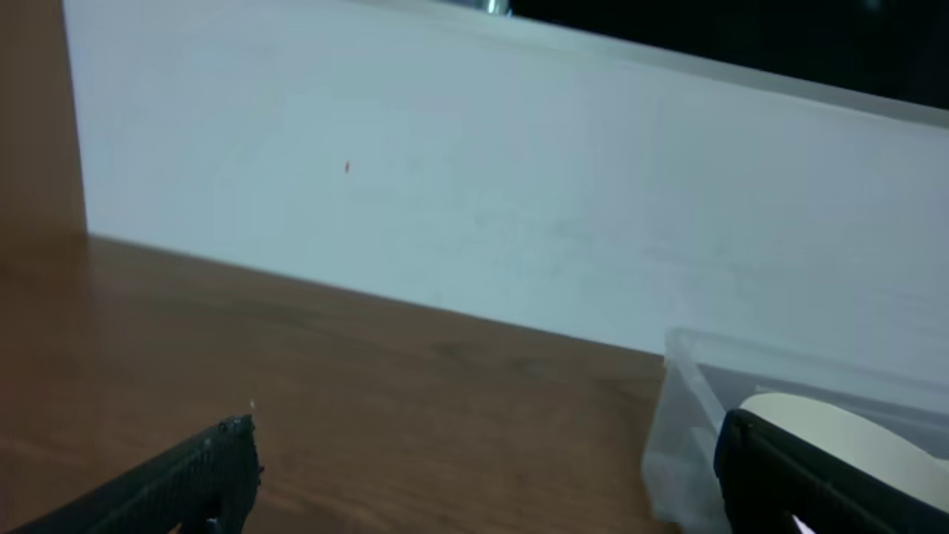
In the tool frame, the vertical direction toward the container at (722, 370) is down.
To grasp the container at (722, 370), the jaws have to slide right.
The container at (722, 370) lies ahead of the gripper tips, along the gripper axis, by 28.1 cm.
